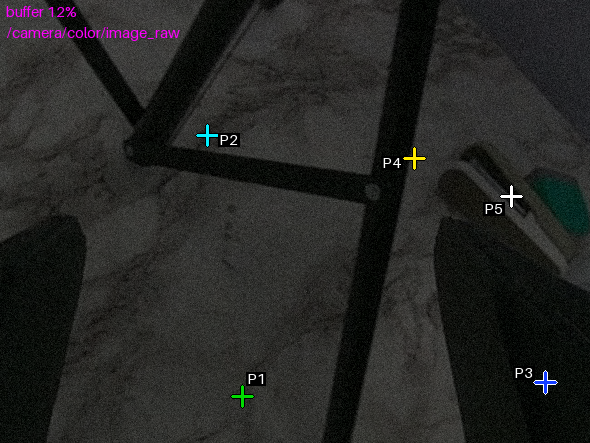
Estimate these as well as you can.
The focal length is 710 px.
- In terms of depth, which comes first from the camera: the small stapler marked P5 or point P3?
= point P3
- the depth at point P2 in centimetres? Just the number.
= 41.5
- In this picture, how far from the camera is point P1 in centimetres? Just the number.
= 34.5
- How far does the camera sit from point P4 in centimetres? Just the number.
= 50.2
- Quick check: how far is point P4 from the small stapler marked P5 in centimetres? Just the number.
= 7.1
